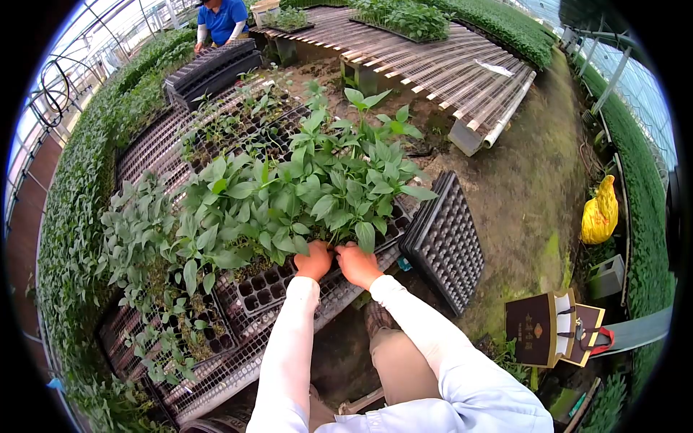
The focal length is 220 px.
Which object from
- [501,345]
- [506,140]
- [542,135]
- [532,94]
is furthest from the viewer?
[532,94]

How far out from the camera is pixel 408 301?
1.344 ft

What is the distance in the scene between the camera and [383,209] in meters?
0.463

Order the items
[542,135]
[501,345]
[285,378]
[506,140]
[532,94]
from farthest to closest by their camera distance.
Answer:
1. [532,94]
2. [542,135]
3. [506,140]
4. [501,345]
5. [285,378]

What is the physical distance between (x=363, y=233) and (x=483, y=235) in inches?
34.01

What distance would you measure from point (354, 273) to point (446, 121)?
1569 millimetres

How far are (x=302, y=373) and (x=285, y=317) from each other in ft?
0.357

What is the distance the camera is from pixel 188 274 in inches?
12.18

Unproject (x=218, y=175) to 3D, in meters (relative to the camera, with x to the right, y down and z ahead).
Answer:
(-0.275, -0.098, 0.412)

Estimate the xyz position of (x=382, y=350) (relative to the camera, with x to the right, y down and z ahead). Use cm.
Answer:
(7.3, 26.1, 39.0)

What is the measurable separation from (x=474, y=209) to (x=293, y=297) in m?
1.022

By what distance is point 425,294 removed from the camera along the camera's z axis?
2.644ft

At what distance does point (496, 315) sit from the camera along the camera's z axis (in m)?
0.804

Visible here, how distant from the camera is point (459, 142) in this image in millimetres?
1152

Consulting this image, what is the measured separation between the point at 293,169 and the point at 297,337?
31.7cm

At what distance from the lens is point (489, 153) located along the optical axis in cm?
120.0

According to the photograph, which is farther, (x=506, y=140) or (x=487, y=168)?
(x=506, y=140)

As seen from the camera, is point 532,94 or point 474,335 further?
point 532,94

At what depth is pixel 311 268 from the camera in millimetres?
460

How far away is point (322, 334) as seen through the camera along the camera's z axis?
81.6cm

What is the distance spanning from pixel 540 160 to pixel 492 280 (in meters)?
1.263

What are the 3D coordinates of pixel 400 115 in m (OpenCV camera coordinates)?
(0.138, -0.268, 0.508)

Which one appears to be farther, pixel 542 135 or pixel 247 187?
pixel 542 135
